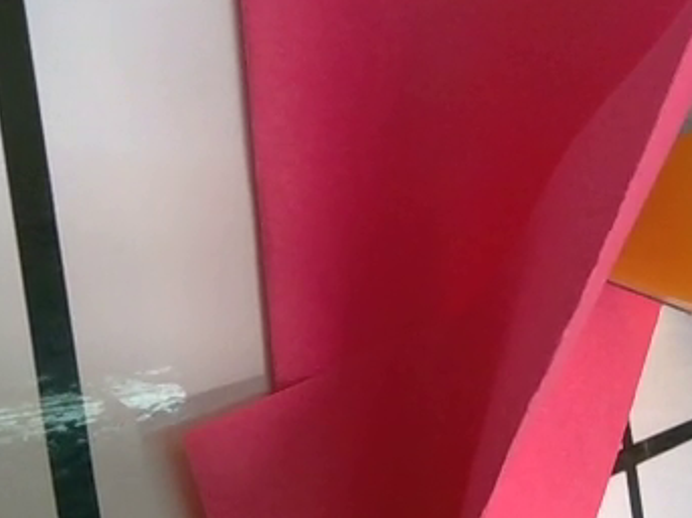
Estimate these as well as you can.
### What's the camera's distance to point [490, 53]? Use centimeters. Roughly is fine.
10 centimeters

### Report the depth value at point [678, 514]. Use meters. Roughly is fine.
0.15 meters

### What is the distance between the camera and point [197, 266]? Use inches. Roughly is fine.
4 inches

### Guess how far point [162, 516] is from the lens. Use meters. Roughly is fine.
0.08 meters

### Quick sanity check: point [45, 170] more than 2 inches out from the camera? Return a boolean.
True

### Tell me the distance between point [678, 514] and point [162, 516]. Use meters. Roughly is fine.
0.11 meters

